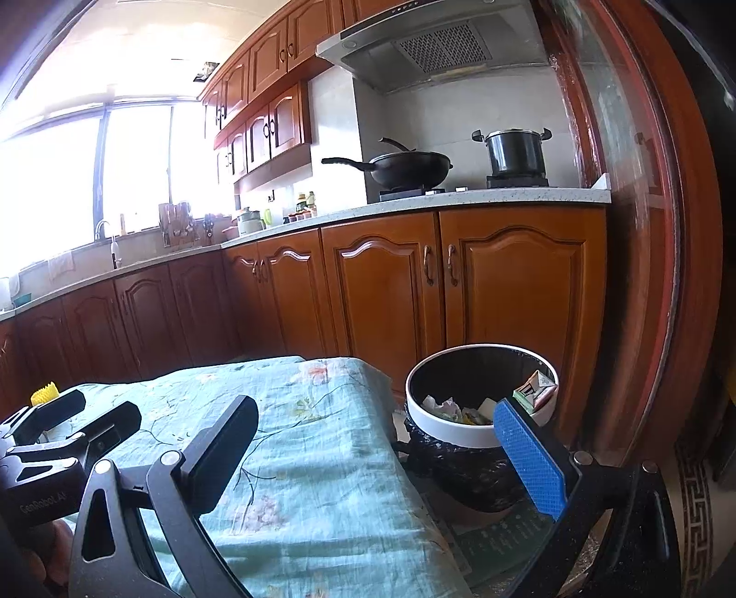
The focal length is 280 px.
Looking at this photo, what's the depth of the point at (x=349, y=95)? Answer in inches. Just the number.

40.7

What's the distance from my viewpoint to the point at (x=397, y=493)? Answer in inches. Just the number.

8.2

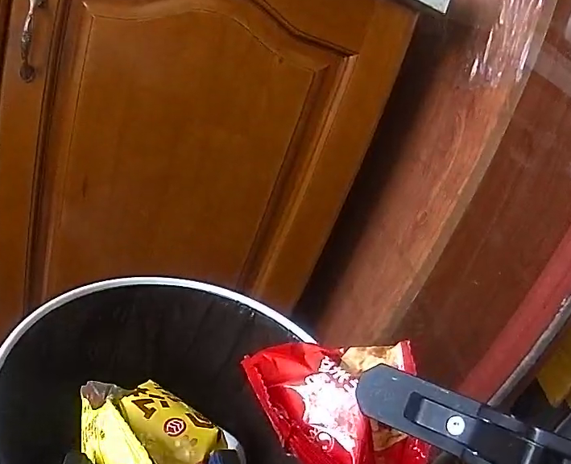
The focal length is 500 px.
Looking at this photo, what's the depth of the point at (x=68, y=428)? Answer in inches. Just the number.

10.3

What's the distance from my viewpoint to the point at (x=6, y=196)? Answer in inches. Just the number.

22.1

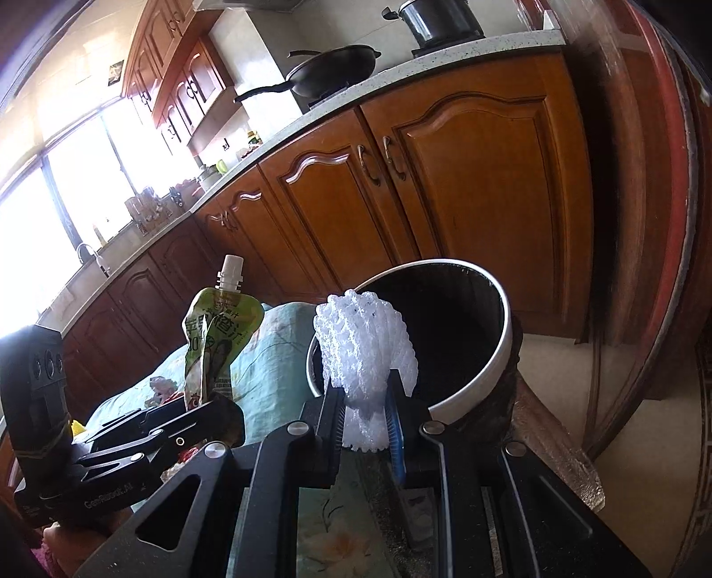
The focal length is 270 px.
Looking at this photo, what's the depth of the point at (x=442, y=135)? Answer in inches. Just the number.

18.0

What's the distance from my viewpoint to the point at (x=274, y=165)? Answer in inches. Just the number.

29.8

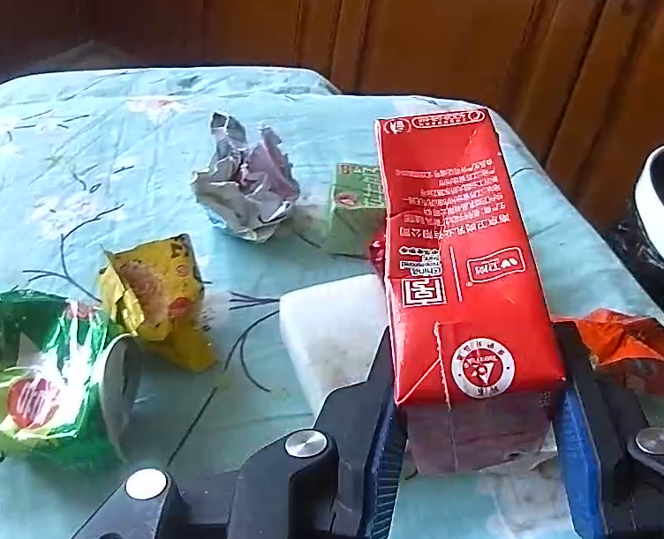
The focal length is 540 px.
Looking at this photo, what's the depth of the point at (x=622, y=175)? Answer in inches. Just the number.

31.6

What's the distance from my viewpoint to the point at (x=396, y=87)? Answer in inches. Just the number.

37.9

